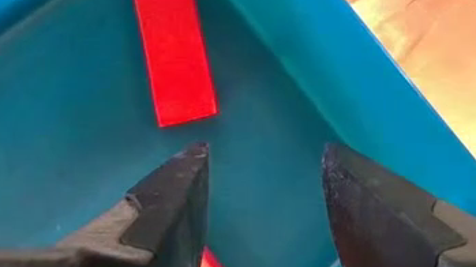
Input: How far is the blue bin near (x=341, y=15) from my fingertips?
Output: Approx. 0.057 m
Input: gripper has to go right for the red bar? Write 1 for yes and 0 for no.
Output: 0
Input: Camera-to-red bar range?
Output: Approx. 0.179 m
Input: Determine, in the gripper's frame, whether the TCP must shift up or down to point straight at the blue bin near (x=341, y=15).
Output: Up
